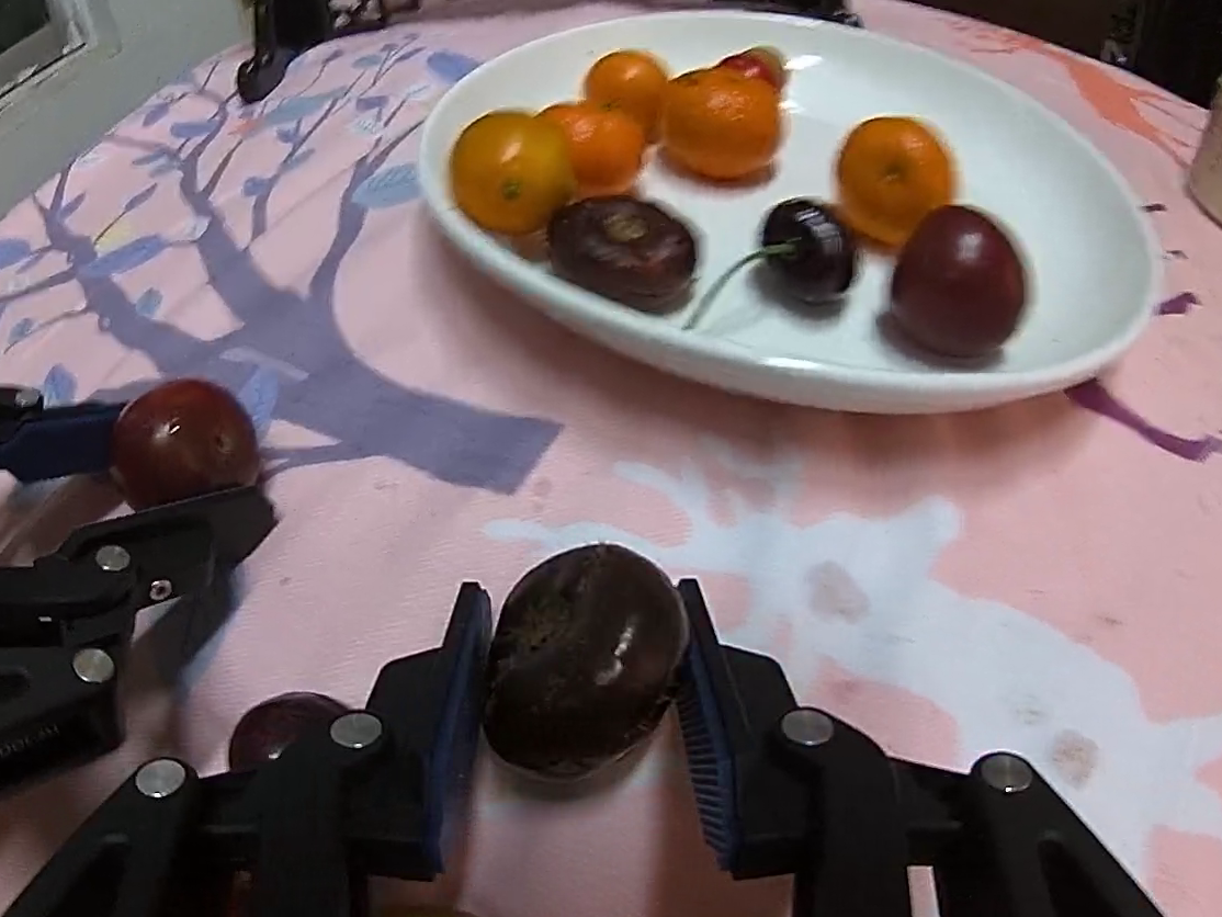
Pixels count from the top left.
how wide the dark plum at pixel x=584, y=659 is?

3 cm.

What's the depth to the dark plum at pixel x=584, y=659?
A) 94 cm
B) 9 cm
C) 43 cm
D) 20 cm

B)

